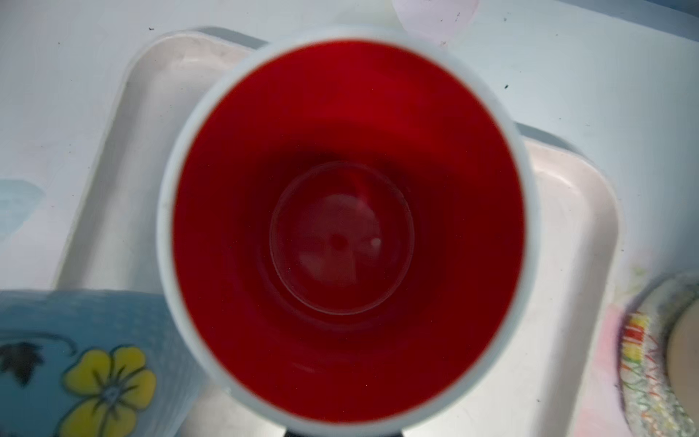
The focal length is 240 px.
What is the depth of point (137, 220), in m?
0.143
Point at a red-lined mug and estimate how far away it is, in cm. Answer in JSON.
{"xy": [348, 213], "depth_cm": 12.7}
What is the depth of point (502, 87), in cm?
14.2
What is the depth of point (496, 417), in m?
0.132
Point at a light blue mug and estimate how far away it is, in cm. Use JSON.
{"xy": [100, 372], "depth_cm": 6.6}
